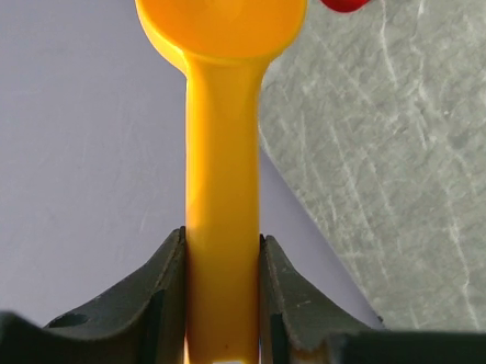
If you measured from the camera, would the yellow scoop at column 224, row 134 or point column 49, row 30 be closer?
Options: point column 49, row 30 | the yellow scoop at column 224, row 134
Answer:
the yellow scoop at column 224, row 134
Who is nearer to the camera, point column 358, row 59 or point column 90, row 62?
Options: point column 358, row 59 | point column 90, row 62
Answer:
point column 358, row 59
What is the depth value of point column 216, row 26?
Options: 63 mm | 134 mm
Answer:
134 mm
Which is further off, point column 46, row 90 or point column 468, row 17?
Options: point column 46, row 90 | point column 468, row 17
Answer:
point column 46, row 90
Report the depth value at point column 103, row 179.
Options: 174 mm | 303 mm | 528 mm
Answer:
528 mm
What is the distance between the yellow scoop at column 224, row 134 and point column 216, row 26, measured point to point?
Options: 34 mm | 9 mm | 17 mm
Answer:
34 mm
